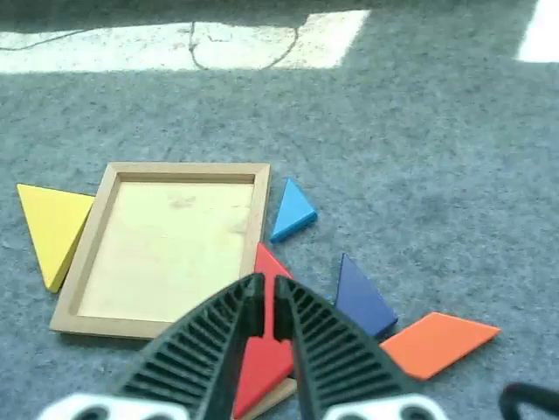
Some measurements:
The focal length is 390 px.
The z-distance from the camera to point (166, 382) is 0.081 m.
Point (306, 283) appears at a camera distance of 0.235 m.
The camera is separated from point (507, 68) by 0.300 m.
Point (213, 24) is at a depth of 0.360 m.
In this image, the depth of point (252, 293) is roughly 0.114 m.
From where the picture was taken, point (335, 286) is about 0.232 m away.
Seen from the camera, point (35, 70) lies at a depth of 0.362 m.
